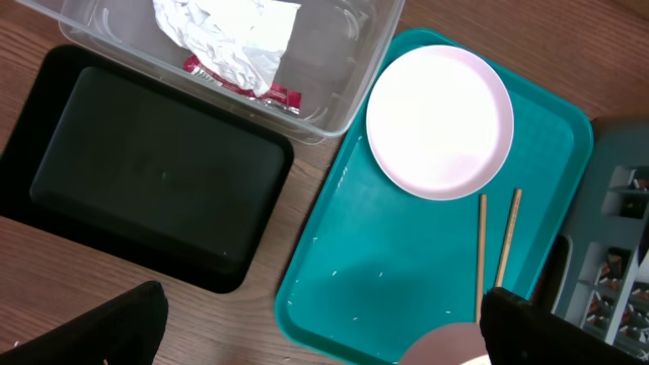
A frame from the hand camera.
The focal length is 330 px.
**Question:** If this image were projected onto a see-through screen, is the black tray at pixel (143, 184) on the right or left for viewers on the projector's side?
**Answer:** Left.

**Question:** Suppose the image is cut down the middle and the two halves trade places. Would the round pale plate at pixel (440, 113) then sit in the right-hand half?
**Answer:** No.

